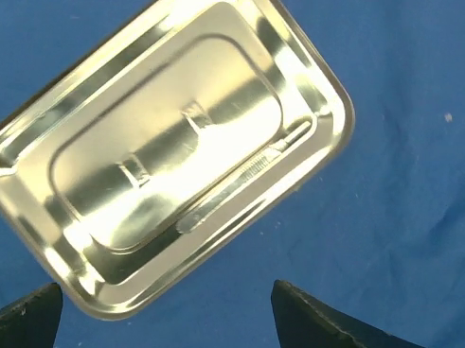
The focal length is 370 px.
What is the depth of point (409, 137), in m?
0.27
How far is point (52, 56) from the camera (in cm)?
26.2
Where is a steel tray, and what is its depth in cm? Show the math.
Position in the image: (207, 108)
Edge pixels: (30, 248), (302, 33)
Size in the image = √((302 − 30)² + (248 − 33)²) = 347 px
Actual size ≈ 25.2 cm
Depth = focal length × actual size / size in the image = 370 × 25.2 / 347 = 26.9 cm
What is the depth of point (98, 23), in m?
0.26
